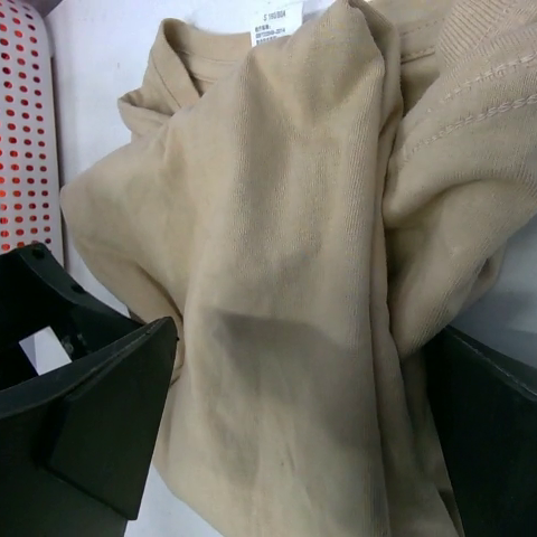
**fingertips to the tan cloth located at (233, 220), forward component along the tool axis only?**
21 millimeters

**Need the left-right offset of the tan cloth wrt the fingertips.**
left by 20 millimeters

